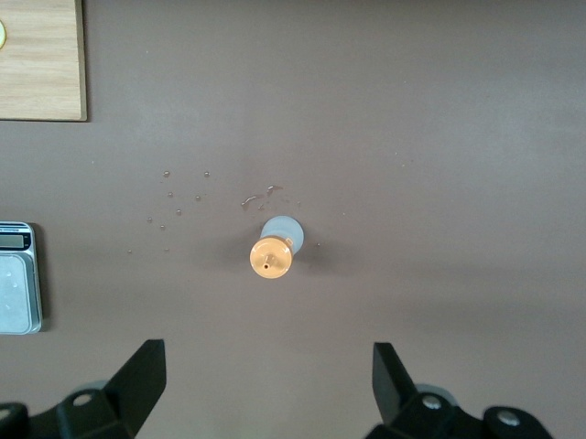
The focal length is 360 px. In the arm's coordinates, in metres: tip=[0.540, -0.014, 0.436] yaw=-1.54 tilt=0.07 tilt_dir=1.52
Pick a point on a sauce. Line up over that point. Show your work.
Sauce: pixel (272, 251)
Where the gripper would land: (304, 227)
Offset right in the image: about -0.034 m
Offset up in the image: about -0.009 m
Image right, in the arm's axes = (cos(yaw), sin(yaw)) = (cos(-1.54), sin(-1.54)) = (0.031, -1.000)
Image up, in the arm's axes = (-sin(yaw), cos(yaw)) = (1.000, 0.031)
Move = offset right * image right + offset up * image up = -0.034 * (0.031, -1.000) + (-0.009) * (1.000, 0.031) = (-0.010, 0.034) m
Goal = tip + move = (0.540, -0.014) + (-0.010, 0.034) = (0.530, 0.020) m
Distance to move = sqrt((-0.010)^2 + 0.034^2) = 0.035 m
Lined up to begin with (within 0.02 m)? 0.035 >= 0.02, so no
